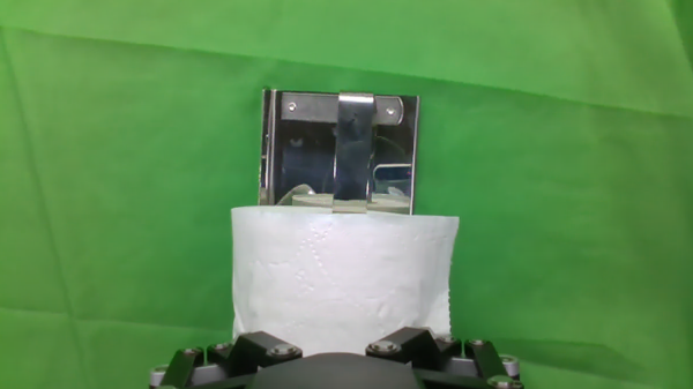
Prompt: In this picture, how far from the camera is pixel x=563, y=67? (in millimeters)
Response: 345

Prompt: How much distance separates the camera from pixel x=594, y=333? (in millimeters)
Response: 350

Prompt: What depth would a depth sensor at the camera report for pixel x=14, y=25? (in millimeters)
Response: 335

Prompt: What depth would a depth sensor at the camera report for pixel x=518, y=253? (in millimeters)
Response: 348

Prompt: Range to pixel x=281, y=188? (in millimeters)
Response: 339

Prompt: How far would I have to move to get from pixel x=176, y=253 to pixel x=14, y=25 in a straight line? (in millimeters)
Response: 179

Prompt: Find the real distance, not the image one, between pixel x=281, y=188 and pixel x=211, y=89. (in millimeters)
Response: 79

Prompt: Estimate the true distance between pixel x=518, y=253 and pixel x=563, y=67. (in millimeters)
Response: 126

